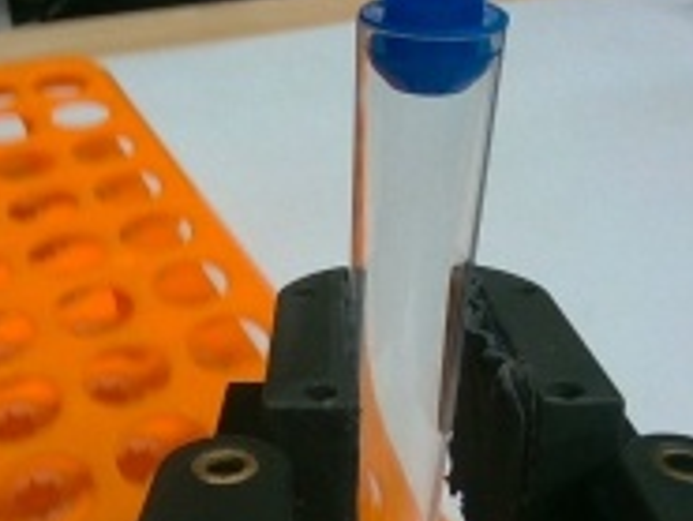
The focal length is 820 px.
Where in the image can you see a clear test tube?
[417, 290]

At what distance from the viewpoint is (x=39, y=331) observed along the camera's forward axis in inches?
6.88

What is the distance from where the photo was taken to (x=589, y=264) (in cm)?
29.5

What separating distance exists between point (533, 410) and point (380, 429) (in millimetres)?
18

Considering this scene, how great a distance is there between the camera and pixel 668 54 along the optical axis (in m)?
0.460

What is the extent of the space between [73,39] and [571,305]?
0.321 meters

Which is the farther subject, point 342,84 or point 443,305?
point 342,84

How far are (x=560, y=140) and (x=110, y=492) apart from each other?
280mm

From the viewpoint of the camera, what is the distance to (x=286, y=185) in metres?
0.319

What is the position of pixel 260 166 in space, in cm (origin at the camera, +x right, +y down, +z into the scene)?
(-3.5, -3.7, 32.9)

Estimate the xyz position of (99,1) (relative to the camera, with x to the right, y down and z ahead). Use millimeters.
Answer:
(-610, -634, 2033)

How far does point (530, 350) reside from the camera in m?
0.083

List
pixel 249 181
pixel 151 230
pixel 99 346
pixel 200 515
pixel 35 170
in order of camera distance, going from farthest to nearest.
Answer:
pixel 249 181 → pixel 35 170 → pixel 151 230 → pixel 99 346 → pixel 200 515

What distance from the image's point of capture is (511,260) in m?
0.293

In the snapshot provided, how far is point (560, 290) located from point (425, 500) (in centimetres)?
20.0

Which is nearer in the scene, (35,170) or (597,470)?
(597,470)

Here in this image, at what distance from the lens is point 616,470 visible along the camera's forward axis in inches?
2.85

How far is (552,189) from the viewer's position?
334 millimetres
